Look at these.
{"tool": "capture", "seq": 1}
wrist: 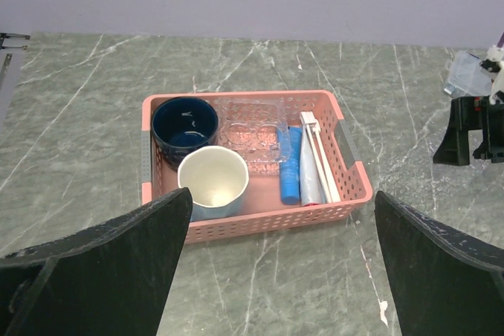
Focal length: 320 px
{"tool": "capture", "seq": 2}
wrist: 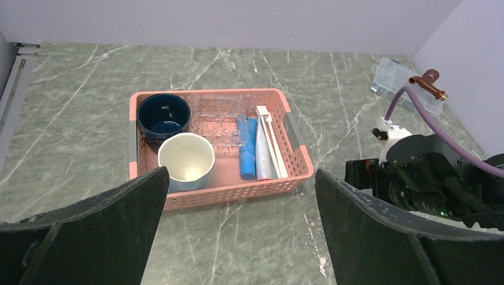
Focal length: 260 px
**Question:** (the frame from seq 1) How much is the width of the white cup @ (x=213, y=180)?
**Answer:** 3.2 in.

